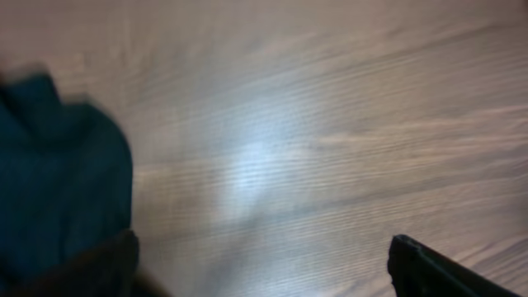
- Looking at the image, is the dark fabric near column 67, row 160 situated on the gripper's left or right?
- Left
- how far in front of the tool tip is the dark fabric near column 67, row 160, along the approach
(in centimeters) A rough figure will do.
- 14 cm
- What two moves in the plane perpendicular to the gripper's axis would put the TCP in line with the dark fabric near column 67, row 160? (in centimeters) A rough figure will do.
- 18 cm left, 4 cm down
